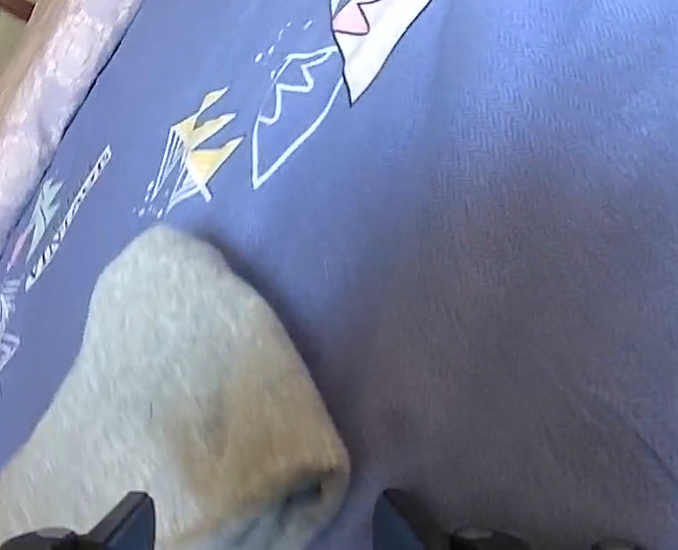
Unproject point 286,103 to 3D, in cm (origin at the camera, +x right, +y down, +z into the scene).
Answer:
(-2.4, -8.5, 31.6)

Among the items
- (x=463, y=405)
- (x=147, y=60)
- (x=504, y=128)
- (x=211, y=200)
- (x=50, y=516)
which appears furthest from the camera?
(x=147, y=60)

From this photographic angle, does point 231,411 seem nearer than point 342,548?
No

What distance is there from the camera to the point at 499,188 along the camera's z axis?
0.178 meters

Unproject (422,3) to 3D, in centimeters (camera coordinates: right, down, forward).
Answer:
(3.7, -11.5, 25.9)

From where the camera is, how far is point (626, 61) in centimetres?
16.1

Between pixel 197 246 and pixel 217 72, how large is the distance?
231mm

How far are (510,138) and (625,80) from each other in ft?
0.128

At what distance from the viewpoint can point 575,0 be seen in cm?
18.7

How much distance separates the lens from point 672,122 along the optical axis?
0.465ft

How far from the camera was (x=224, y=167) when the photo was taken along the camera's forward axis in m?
0.343

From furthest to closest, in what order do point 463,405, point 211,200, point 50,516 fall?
1. point 211,200
2. point 50,516
3. point 463,405

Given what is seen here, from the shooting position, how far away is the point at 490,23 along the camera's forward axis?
211mm

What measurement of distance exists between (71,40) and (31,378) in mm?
508

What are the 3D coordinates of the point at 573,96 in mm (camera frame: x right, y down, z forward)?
(66, -51, 172)

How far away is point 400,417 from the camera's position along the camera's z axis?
6.57 inches

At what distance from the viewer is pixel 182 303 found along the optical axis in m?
0.223

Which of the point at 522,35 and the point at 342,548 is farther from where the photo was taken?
the point at 522,35

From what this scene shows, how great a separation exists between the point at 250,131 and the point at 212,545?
9.05 inches

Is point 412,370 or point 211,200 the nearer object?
point 412,370

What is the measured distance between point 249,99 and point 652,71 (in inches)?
9.96

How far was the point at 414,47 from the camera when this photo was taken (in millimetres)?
252

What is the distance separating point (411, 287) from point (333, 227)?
57 mm
